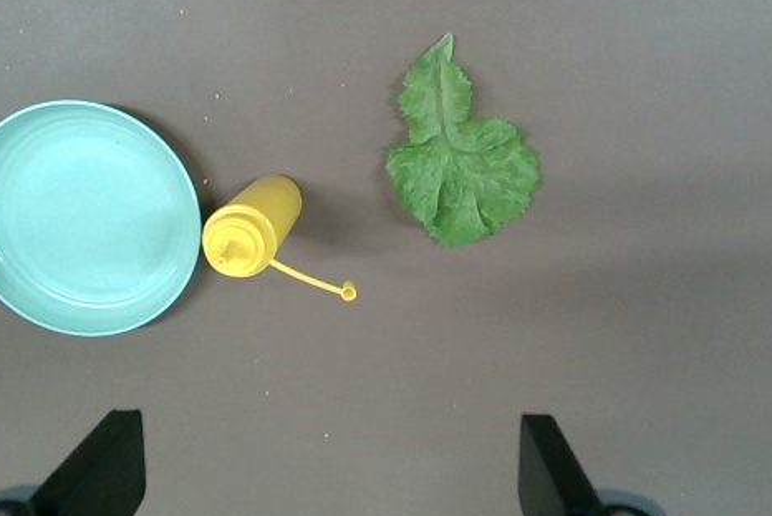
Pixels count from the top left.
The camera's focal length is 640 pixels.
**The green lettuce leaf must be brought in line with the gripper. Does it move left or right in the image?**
left

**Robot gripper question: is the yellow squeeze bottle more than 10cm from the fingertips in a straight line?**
Yes

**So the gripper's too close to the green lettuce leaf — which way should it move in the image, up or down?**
down

